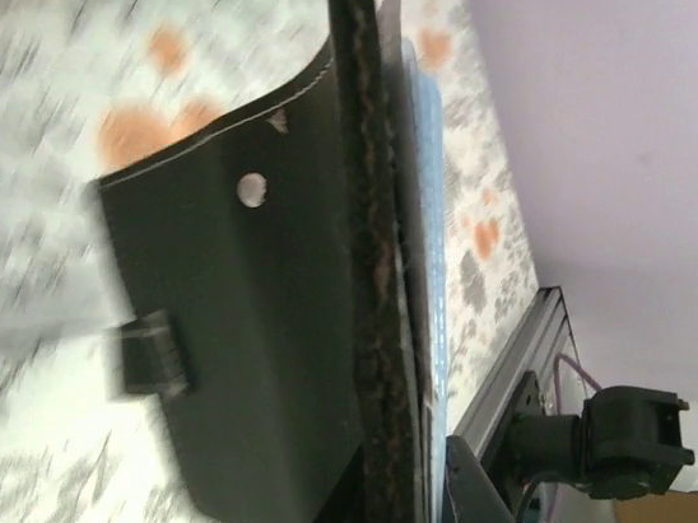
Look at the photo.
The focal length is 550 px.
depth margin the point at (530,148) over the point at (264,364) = 58.8 cm
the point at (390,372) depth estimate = 6.1 cm
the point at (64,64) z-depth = 22.5 cm
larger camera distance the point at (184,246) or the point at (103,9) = the point at (103,9)
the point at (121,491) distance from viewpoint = 21.6 cm
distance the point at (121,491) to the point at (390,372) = 19.4 cm
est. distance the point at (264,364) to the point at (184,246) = 3.6 cm
